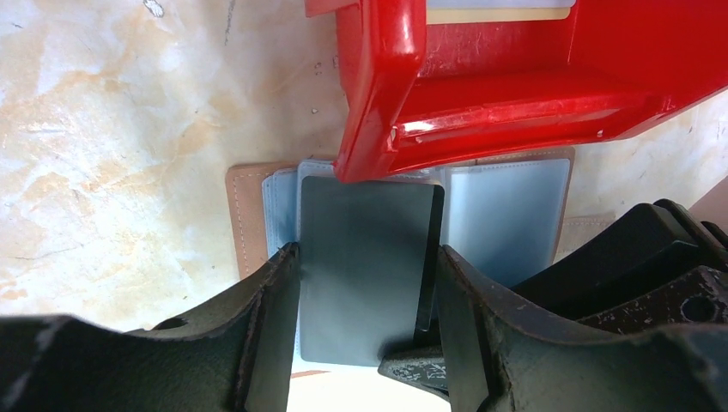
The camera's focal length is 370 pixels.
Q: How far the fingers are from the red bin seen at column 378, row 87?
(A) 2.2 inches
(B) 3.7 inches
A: (B)
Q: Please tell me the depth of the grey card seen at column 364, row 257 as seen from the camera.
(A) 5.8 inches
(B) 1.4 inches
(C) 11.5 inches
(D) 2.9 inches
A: (A)
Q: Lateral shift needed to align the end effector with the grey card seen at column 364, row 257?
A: Left: 0.1 inches
